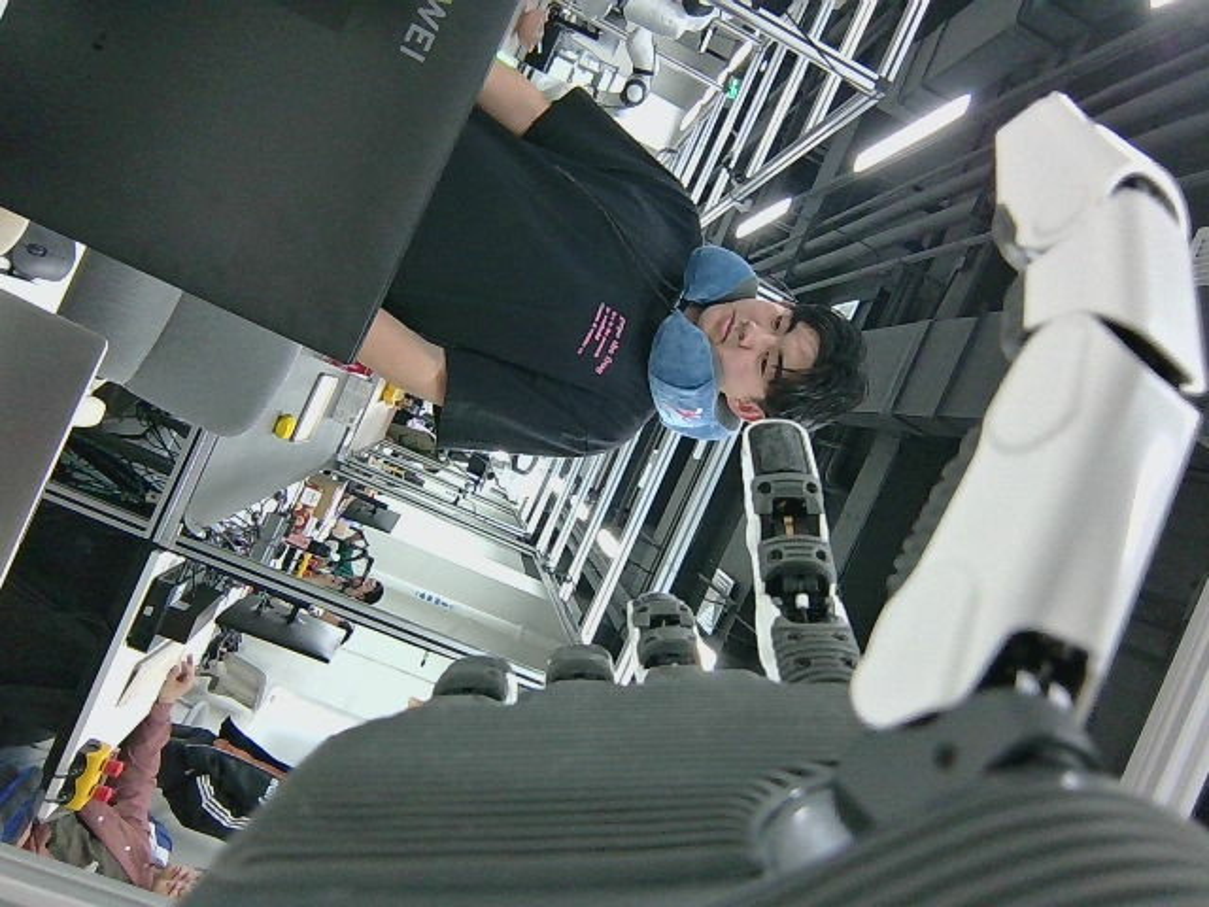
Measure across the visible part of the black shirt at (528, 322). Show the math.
Actual size ≈ 47.0 cm
Endpoints: (493, 448), (591, 99)
Size in pixels = √((591 − 493)² + (448 − 99)²) = 362 px
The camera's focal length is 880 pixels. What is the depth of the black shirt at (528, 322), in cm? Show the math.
Distance from the camera = focal length × actual size ÷ size in pixels = 880 × 47.0 ÷ 362 = 114.3 cm
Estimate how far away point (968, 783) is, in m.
0.07
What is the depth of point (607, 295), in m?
1.14
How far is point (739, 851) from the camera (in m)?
0.07
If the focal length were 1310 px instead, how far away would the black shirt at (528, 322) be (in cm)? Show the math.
Distance from the camera = focal length × actual size ÷ size in pixels = 1310 × 47.0 ÷ 362 = 170.1 cm
